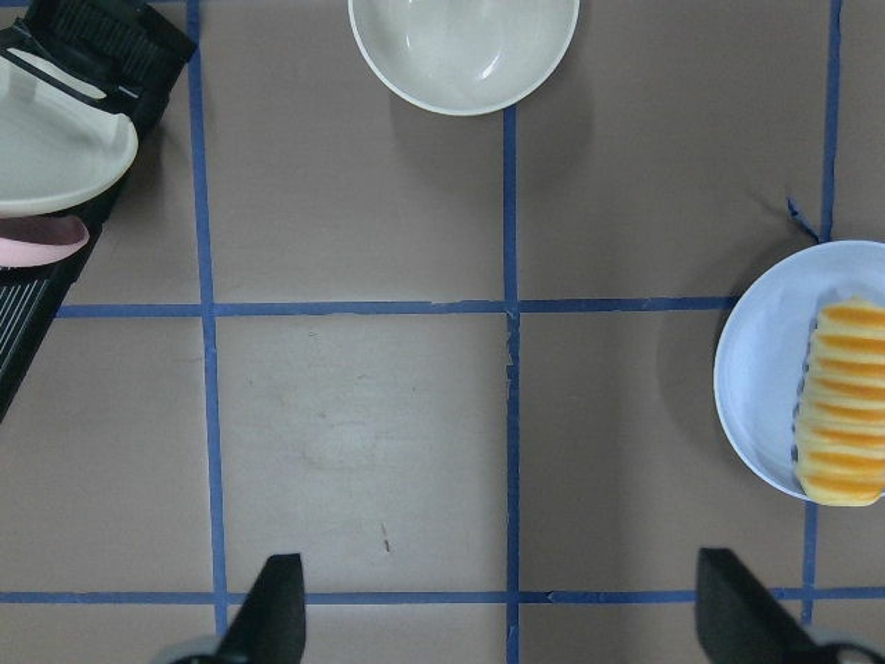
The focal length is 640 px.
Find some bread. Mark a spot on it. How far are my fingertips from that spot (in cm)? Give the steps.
Where the fingertips would meet: at (495, 564), depth ≈ 16.0 cm
Bread: at (844, 401), depth ≈ 46.4 cm
Forward = object depth − fingertip depth = 46.4 − 16.0 = 30.4 cm
Right of the fingertips ≈ 27.6 cm
Down from the fingertips ≈ -0.9 cm
Total distance = √(forward² + right² + down²) = √(30.4² + 27.6² + (-0.9)²) = 41.1 cm
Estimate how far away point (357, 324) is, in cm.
50.4
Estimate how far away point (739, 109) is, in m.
0.484
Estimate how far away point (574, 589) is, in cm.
52.4
